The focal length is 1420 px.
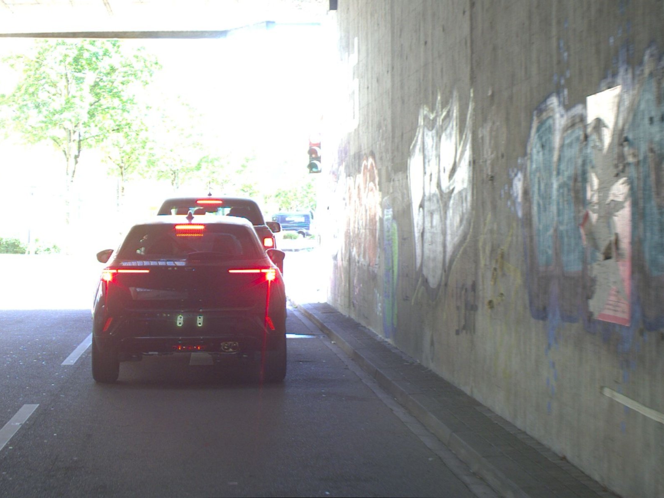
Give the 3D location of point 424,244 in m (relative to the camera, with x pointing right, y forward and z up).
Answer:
(0.93, 14.31, 0.05)

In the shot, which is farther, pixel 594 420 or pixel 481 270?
pixel 481 270

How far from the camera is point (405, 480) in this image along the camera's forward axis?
8.41m

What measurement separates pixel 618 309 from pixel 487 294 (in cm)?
353

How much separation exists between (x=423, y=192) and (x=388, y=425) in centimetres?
417

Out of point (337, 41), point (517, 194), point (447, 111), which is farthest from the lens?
point (337, 41)

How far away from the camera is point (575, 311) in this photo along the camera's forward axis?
26.7 feet

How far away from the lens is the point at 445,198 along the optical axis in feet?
42.3

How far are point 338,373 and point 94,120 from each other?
4847cm

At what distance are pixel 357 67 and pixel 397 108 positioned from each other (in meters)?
4.65

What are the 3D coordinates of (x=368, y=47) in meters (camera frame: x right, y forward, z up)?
(0.49, 19.27, 2.71)

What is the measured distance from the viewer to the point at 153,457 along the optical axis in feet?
29.8

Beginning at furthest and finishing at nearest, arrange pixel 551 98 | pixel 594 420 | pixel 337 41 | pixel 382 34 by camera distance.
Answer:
pixel 337 41
pixel 382 34
pixel 551 98
pixel 594 420

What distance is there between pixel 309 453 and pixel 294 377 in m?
3.54

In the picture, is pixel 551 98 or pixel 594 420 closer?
pixel 594 420

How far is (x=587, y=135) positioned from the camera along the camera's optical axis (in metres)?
8.01

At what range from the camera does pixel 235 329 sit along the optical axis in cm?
1256

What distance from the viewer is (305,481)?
840 cm

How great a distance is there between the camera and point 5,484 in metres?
8.16

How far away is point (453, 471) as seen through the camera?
876 centimetres

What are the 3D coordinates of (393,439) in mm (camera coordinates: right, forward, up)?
(433, 10020, -1333)

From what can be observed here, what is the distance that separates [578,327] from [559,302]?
37 centimetres

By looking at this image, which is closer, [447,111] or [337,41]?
[447,111]
